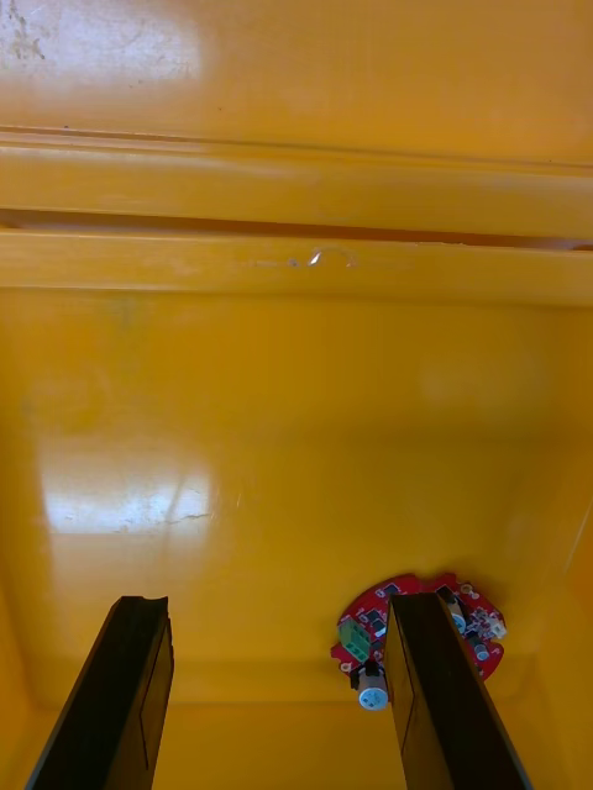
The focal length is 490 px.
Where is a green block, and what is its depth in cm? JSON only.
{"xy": [351, 635], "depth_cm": 25.6}
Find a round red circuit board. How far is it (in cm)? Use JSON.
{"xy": [371, 610], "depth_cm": 26.0}
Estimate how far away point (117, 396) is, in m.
0.208
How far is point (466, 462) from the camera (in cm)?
22.8
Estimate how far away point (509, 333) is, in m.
0.203
